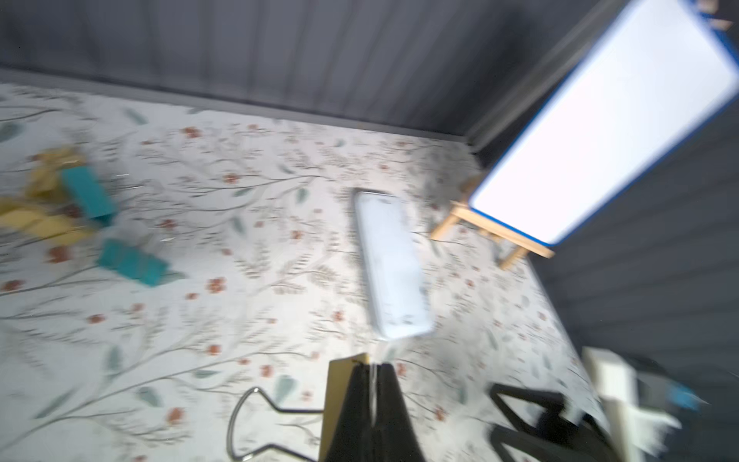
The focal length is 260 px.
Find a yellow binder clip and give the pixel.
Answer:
(340, 395)

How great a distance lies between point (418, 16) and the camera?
0.395m

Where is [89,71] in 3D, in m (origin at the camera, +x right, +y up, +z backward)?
(-0.341, 0.182, -0.315)

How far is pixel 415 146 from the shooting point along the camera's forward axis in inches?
22.47

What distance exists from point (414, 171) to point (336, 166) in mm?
179

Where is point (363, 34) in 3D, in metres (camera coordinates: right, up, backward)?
(-0.009, 0.277, -0.389)

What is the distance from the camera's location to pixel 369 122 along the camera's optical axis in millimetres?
561

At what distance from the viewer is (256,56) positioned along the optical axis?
0.365m

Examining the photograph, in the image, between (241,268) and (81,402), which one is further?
(241,268)

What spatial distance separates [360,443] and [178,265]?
28.7 cm

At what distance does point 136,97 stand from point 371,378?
42.3cm

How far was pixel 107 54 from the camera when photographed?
1.005 ft

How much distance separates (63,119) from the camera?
27.4 cm

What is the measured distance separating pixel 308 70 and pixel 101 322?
38.9 cm

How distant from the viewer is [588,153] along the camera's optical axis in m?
0.368

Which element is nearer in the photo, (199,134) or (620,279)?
(199,134)

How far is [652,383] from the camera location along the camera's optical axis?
20.8 centimetres

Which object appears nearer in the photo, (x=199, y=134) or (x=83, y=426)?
(x=83, y=426)
